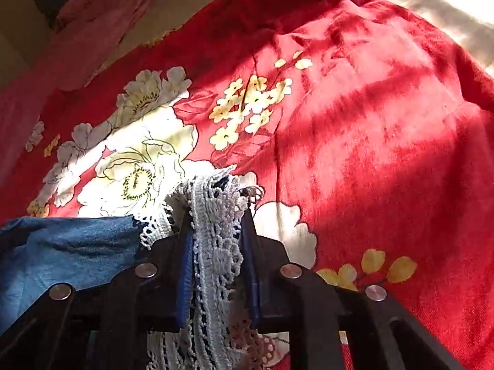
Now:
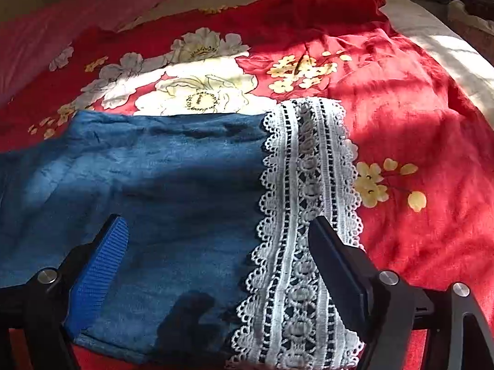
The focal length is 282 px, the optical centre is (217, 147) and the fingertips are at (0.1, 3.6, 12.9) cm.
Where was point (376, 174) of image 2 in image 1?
[350, 284]
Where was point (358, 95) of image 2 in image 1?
[318, 134]
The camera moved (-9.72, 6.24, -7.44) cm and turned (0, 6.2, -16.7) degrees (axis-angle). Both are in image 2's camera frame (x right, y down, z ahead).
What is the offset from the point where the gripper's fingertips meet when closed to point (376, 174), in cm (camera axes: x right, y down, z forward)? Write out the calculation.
Match in image 1: (350, 284)
Lens distortion: too large to triangulate
Depth ≈ 19.9 cm
Right of the camera ≈ 12.7 cm
Down from the camera ≈ 2.2 cm
Offset = (right, down, depth) - fingertips = (12.7, 2.2, 19.9) - (0.1, 3.6, 12.9) = (12.6, -1.4, 7.0) cm
If I closed now, would that point be between the fingertips? no
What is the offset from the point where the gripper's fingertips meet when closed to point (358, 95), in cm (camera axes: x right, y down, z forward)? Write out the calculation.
Match in image 1: (318, 134)
Lens distortion: too large to triangulate
Depth ≈ 26.4 cm
Right of the camera ≈ 14.6 cm
Down from the camera ≈ -5.4 cm
Offset = (right, down, depth) - fingertips = (14.6, -5.4, 26.4) - (0.1, 3.6, 12.9) = (14.5, -9.0, 13.5) cm
If I closed now, would that point be between the fingertips? no
